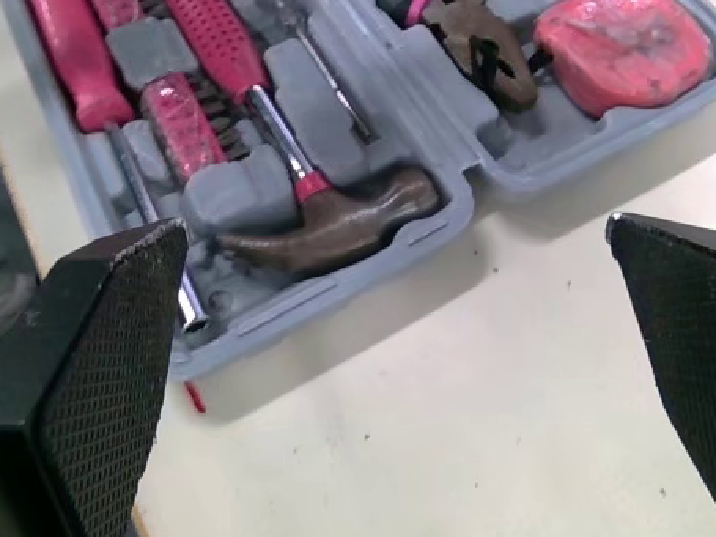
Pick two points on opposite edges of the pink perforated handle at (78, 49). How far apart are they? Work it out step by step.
Real span ≈ 2.3 cm
Edges: (49, 61), (103, 39)
Span in the image = √((103 - 49)² + (61 - 39)²) = 58 px
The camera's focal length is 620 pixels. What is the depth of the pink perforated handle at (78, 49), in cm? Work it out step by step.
Depth = focal length · real span / span in the image = 620 · 2.3 / 58 = 24.6 cm
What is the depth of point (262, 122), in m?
0.232
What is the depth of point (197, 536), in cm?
18.0
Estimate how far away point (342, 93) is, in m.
0.236
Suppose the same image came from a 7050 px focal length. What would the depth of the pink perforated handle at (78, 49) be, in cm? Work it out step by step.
Depth = focal length · real span / span in the image = 7050 · 2.3 / 58 = 279.6 cm
